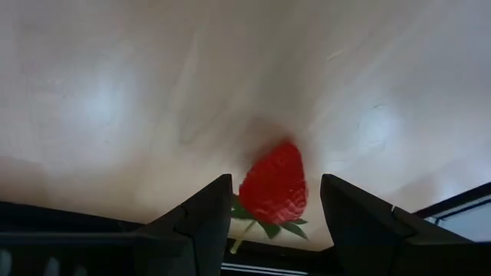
end effector tip to the red strawberry seen at (274, 182) distance ... 5 mm
